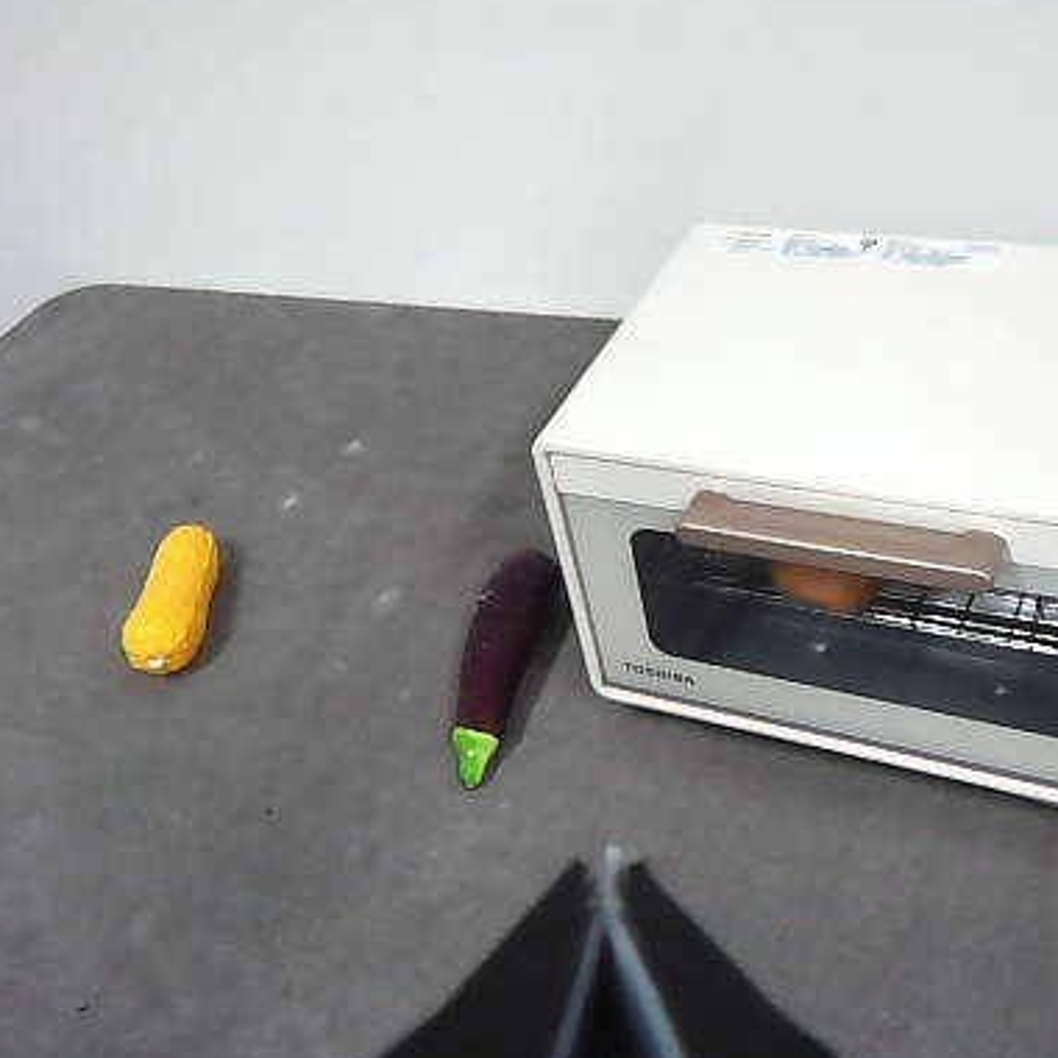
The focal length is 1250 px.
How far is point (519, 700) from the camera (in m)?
0.734
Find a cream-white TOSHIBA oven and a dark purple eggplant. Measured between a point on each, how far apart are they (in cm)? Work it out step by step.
Cream-white TOSHIBA oven: pixel (1048, 524), depth ≈ 49.4 cm
Dark purple eggplant: pixel (516, 602), depth ≈ 74.4 cm
Offset in the image plane ≈ 23.0 cm
Depth offset = 74.4 - 49.4 = 25.0 cm
Distance = sqrt(offset in the image plane^2 + depth offset^2) = sqrt(23.0^2 + 25.0^2) = 34.0 cm
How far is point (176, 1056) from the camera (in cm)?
60.4
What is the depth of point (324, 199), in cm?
102.6
